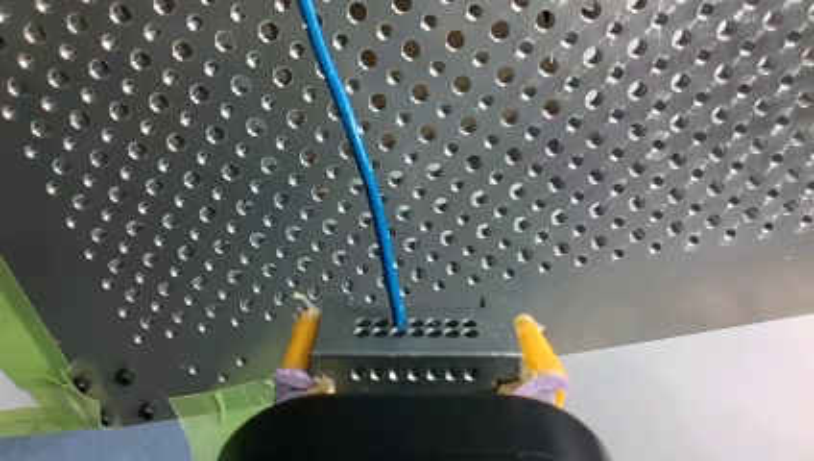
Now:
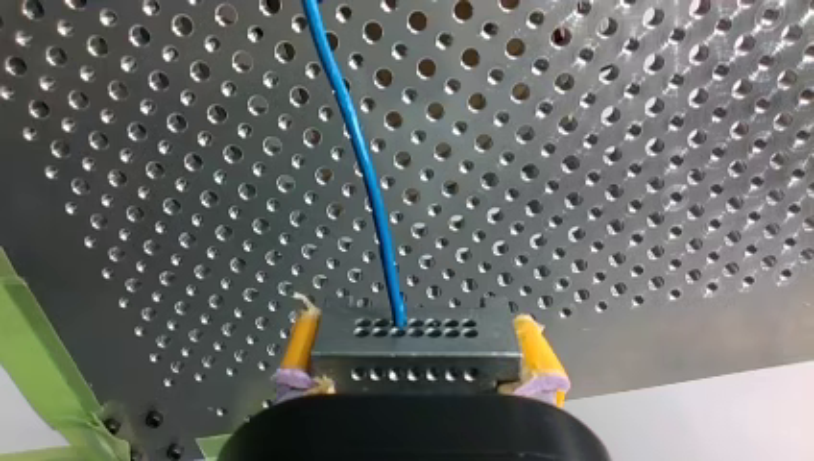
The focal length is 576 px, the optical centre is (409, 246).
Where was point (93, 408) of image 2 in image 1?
[61, 366]
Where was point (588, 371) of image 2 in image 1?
[569, 326]
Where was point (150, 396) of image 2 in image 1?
[120, 354]
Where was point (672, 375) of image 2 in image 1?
[653, 332]
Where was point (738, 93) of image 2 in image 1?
[723, 34]
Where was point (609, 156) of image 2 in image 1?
[591, 101]
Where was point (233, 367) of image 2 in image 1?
[205, 323]
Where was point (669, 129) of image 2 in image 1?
[652, 72]
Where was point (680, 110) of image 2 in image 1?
[664, 51]
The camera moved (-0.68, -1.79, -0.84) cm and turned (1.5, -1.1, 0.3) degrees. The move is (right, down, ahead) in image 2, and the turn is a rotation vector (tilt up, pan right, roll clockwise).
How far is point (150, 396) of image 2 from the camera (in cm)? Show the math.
Same point in image 1: (120, 354)
Lens distortion: small
Corrected for the turn = (120, 354) rotated by (-1.5, 1.1, -0.3) degrees = (133, 370)
Disparity in y = 370 - 396 = -26 px
Pixels from centre = 370 - 246 = 124 px
Depth = (focal length · move down - pixels from centre · move ahead) / disparity = (576 · (-1.79) - 124 · (-0.84)) / (-26) = (-1031.04 - (-104.16)) / (-26) = -926.88 / (-26) = 35.6 cm
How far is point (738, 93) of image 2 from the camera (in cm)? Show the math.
Same point in image 1: (723, 34)
Lens distortion: small
Corrected for the turn = (723, 34) rotated by (-1.5, 1.1, -0.3) degrees = (733, 47)
Disparity in y = 47 - 93 = -46 px
Pixels from centre = 47 - 246 = -199 px
Depth = (focal length · move down - pixels from centre · move ahead) / disparity = (576 · (-1.79) - (-199) · (-0.84)) / (-46) = (-1031.04 - 167.16) / (-46) = -1198.2 / (-46) = 26.0 cm
